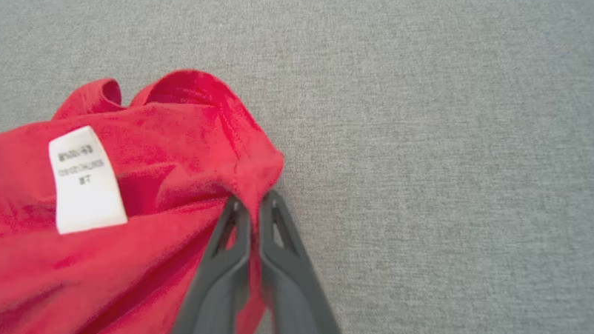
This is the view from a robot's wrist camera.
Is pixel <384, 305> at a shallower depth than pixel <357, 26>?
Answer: yes
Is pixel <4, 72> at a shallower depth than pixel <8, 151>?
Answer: no
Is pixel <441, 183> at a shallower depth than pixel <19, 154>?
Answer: no
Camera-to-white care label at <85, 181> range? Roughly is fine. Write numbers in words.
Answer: thirteen centimetres
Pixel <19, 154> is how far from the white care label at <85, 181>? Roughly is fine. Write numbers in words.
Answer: four centimetres
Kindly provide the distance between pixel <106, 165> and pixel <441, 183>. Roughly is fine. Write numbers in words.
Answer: fifteen centimetres
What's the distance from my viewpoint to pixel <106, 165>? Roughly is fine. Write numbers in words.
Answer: thirteen centimetres
